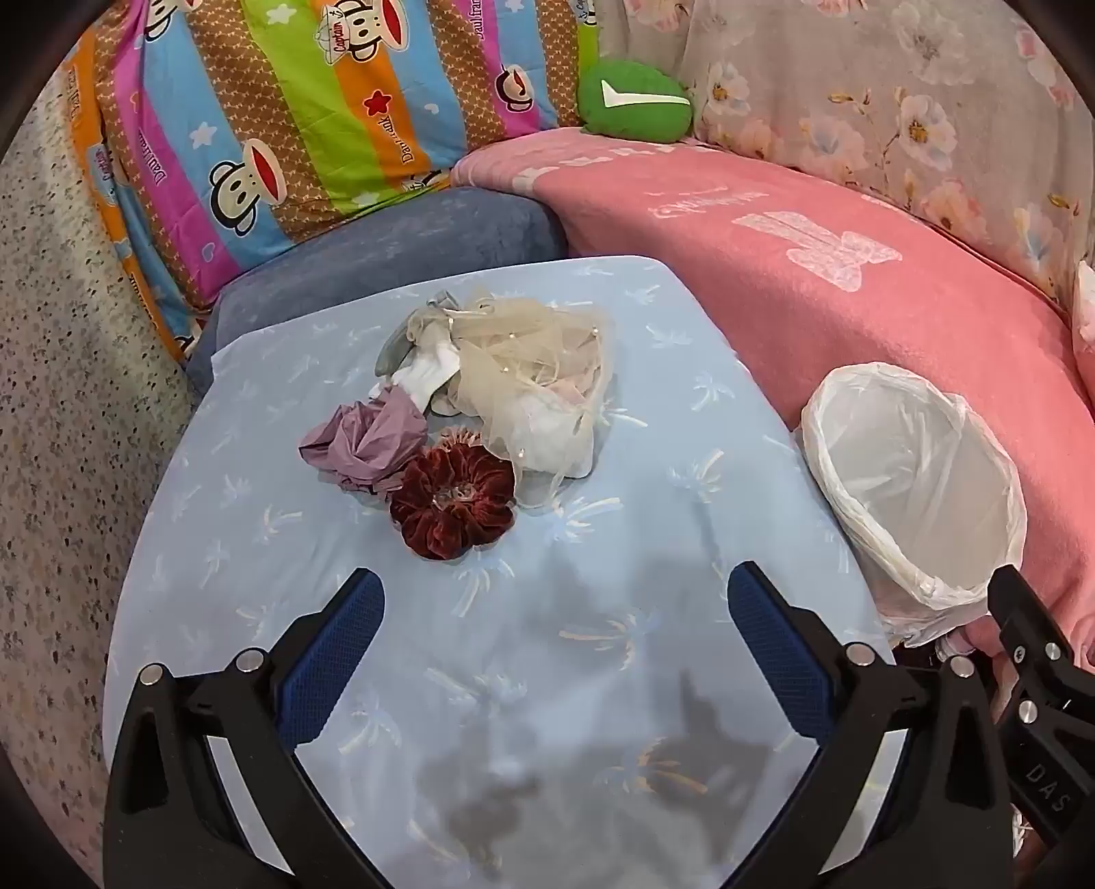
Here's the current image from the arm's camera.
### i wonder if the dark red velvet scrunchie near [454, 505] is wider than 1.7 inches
yes

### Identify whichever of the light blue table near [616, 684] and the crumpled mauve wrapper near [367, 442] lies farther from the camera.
the crumpled mauve wrapper

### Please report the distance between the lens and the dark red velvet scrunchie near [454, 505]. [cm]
about 26.6 centimetres

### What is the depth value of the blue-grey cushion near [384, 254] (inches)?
about 26.3 inches

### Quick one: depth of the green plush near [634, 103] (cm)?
about 91.0 centimetres

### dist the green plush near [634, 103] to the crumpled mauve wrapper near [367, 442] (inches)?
about 48.8 inches

